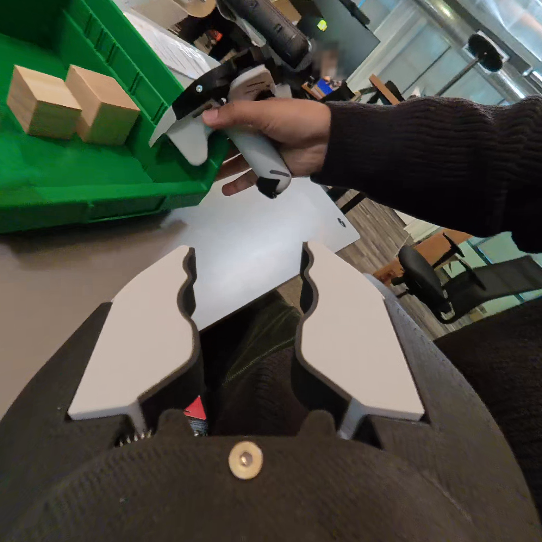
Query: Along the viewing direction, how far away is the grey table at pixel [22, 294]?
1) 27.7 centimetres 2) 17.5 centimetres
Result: 2)
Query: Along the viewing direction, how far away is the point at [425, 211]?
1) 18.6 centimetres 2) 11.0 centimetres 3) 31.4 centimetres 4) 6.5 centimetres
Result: 3)
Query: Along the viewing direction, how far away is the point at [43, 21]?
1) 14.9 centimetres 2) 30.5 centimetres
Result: 2)
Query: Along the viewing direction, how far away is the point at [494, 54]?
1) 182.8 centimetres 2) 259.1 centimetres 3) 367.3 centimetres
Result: 2)
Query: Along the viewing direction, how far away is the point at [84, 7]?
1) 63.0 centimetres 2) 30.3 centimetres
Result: 2)
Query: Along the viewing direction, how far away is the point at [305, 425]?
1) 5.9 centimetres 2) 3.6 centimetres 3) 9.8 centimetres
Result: 1)
